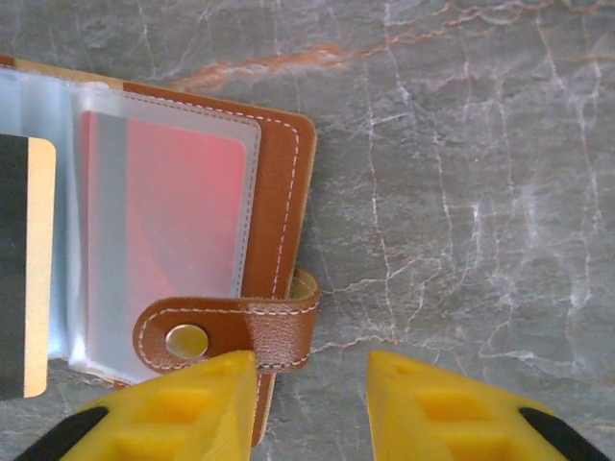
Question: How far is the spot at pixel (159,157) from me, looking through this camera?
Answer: about 10.2 centimetres

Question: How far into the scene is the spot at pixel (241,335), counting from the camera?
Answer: about 9.1 centimetres

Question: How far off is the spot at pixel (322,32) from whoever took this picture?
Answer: about 9.7 centimetres

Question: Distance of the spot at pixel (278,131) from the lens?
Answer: about 9.1 centimetres

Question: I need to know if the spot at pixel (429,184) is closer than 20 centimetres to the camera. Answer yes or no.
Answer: yes

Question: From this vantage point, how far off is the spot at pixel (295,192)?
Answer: about 9.3 centimetres

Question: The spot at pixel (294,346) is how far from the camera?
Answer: about 9.3 centimetres

